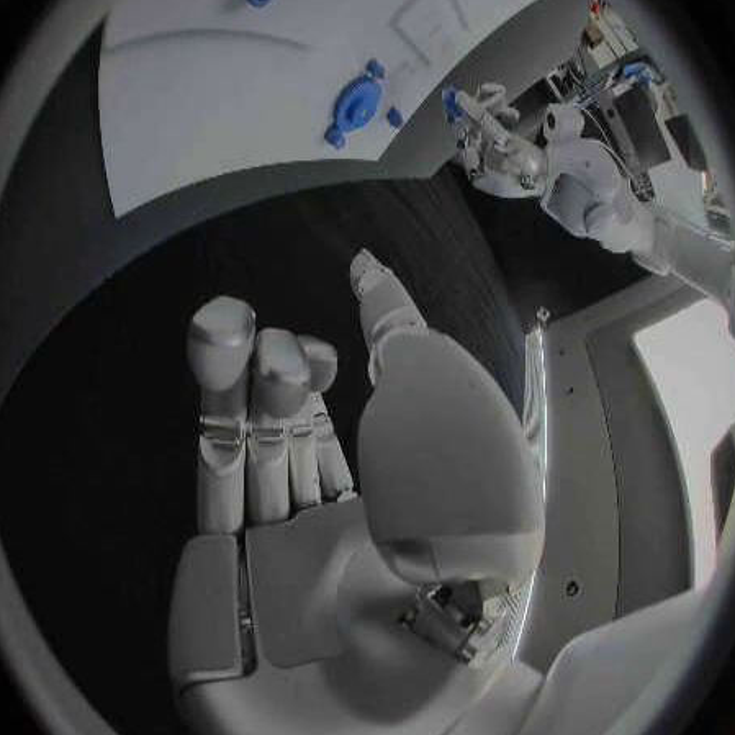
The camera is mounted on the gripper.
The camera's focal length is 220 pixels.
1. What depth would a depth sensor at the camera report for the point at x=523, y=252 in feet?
About 7 ft.
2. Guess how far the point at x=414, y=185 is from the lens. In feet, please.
About 5 ft.
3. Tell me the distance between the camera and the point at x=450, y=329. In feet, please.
About 4 ft.
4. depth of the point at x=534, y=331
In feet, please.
About 8 ft.
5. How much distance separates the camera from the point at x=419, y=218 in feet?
About 4 ft.
